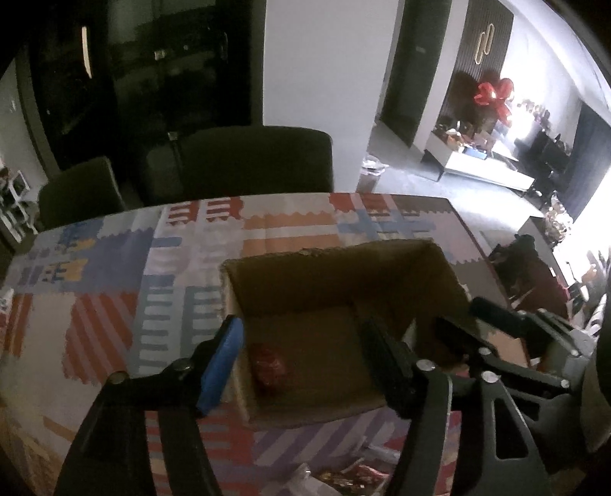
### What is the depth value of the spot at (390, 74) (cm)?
245.9 centimeters

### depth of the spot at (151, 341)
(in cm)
28.3 centimeters

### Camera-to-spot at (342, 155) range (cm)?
131.7 centimeters

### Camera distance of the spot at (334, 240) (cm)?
43.9 centimeters

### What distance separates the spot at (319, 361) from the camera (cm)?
28.9 centimeters

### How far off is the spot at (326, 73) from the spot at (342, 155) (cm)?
52.0 centimeters

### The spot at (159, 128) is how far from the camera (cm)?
102.3 centimeters

